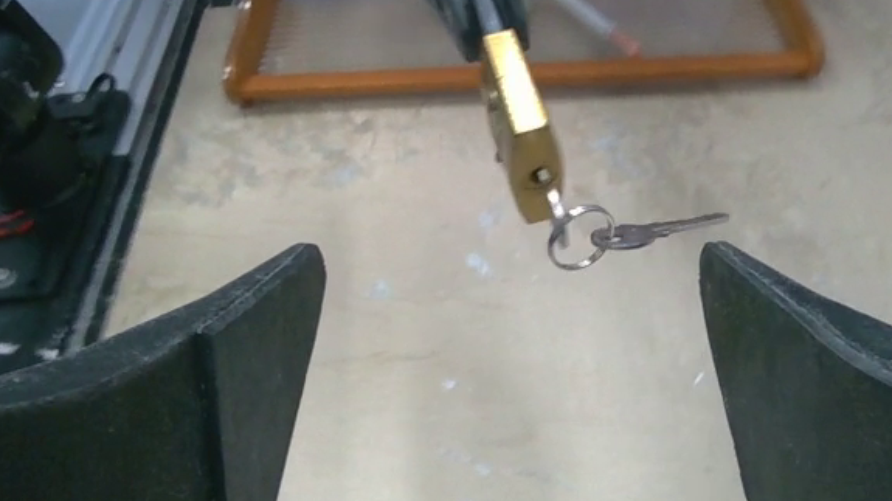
How far forward along the approach axis does the brass padlock sit relative to the gripper's fingertips? Moving straight along its axis, the tool tip reaches the level of the brass padlock after 2.8cm.
